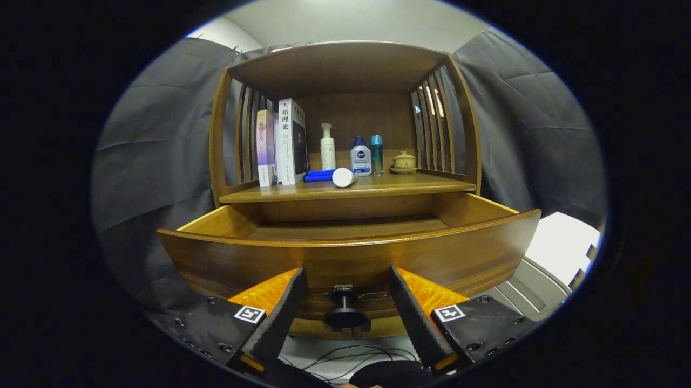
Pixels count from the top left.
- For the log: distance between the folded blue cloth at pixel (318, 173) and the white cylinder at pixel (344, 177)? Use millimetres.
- I get 176 mm.
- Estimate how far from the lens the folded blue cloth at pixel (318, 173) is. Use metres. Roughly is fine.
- 0.47 m from the camera.
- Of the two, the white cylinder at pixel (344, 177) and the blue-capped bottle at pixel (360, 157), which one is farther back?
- Probably the blue-capped bottle.
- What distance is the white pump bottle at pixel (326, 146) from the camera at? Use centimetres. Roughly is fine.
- Around 50 cm.
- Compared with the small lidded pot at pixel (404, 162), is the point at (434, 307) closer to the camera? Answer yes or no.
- Yes
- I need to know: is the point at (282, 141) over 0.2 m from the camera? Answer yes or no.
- Yes
